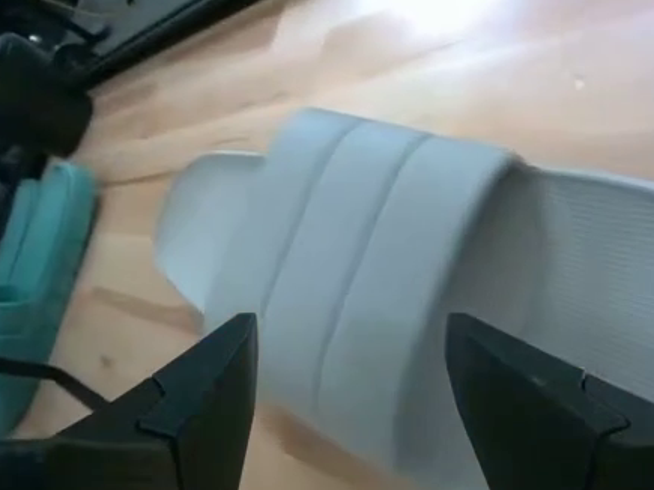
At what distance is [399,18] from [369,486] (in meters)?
0.213

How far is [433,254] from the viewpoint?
12.7cm

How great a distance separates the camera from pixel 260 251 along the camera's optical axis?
0.156 metres

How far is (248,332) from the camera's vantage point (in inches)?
3.79

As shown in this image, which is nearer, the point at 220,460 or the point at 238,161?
the point at 220,460

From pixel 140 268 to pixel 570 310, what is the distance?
29.5 cm

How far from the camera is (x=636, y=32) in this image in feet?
0.531

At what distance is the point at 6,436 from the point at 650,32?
1.700ft

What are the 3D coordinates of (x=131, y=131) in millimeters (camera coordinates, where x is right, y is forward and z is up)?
(-184, 458, 107)

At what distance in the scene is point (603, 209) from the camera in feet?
0.422

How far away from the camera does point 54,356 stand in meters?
0.405

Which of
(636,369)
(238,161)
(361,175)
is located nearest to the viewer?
(636,369)

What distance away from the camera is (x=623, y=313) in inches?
4.73

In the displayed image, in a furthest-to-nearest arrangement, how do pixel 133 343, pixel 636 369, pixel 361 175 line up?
pixel 133 343
pixel 361 175
pixel 636 369

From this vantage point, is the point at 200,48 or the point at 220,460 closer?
the point at 220,460

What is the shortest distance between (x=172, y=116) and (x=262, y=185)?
0.276m

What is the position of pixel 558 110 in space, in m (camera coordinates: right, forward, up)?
(0.080, 0.172, 0.047)

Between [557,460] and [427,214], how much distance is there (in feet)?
0.245

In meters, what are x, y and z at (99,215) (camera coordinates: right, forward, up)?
(-0.206, 0.440, 0.027)

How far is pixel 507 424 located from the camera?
3.11 inches

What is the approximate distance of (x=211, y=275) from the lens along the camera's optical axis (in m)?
0.239

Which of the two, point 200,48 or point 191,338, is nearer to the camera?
point 191,338

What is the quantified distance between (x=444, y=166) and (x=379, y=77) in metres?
0.123
